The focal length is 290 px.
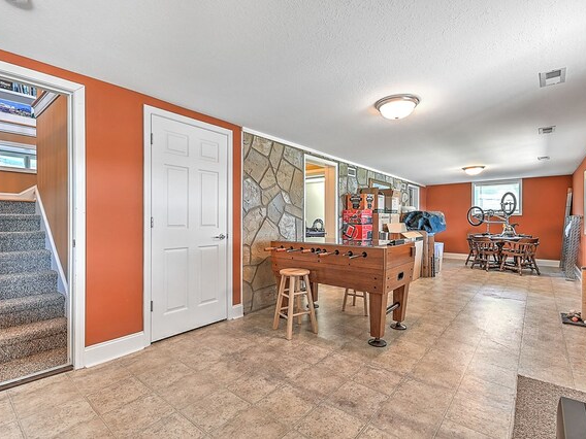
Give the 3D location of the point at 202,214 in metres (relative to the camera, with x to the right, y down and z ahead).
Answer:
(-0.98, -0.05, 3.25)

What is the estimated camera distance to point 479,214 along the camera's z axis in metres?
7.97

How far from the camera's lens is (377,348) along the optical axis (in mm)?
2669

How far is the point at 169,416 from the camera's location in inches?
70.6

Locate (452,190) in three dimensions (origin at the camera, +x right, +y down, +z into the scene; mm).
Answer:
(4930, -911, 8970)

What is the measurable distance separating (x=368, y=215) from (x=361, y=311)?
2.19 meters

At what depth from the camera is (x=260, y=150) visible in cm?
393

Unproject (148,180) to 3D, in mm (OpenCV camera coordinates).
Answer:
(-1354, -363, 2802)

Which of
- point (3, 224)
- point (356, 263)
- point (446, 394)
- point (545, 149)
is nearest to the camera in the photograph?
point (446, 394)

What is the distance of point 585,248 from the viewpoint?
5.23 meters

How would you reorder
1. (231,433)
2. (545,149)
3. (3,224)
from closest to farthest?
(231,433), (3,224), (545,149)

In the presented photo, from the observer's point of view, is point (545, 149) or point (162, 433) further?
point (545, 149)

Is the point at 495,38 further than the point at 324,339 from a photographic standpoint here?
No

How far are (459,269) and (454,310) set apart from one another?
3.57 meters

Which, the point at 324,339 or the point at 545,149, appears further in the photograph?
the point at 545,149

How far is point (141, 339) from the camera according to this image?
274 cm

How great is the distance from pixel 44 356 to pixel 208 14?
2.93m

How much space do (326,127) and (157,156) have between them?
1984 mm

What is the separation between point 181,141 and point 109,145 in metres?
0.67

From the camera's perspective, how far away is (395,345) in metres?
2.73

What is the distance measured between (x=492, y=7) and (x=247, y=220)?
2961 millimetres

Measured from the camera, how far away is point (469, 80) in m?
2.37

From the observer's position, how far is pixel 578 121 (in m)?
3.29
